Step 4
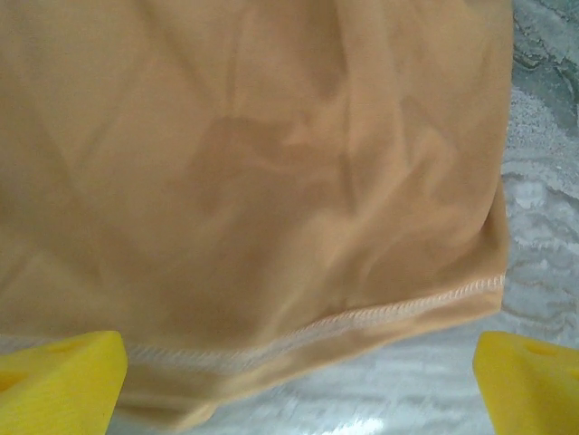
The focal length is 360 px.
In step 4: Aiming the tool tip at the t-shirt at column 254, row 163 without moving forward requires 17 mm left and 31 mm up.
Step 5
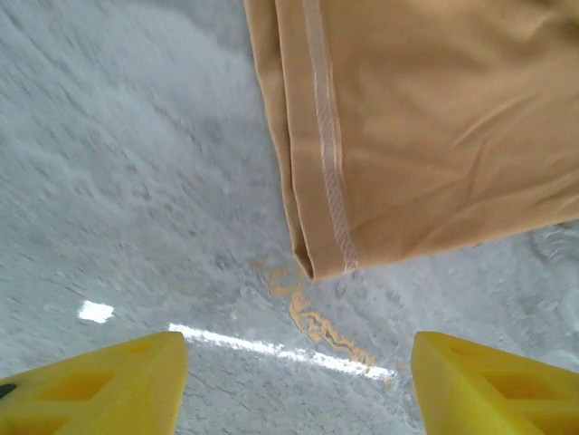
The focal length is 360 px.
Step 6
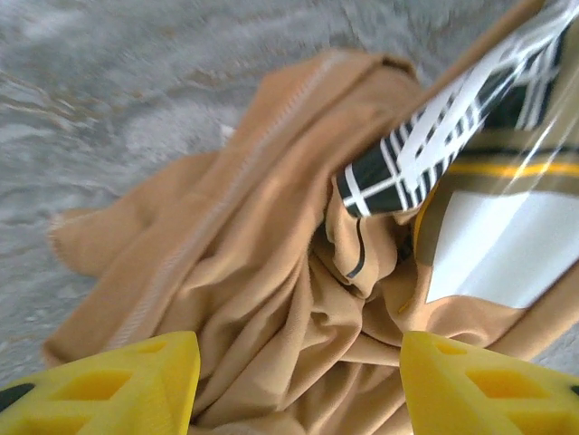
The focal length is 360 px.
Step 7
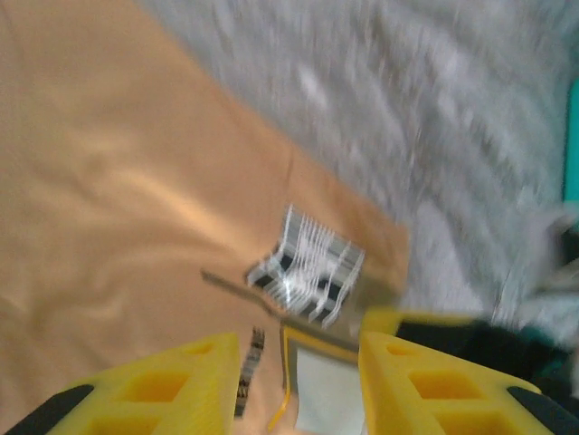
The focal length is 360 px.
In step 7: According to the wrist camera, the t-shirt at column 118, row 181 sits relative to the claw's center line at 13 mm up.
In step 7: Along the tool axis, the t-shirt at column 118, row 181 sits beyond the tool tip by 94 mm.
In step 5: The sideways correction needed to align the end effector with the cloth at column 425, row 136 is 49 mm right.
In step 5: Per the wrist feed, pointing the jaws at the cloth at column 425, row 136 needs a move up.
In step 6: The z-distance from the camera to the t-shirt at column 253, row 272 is 132 mm.
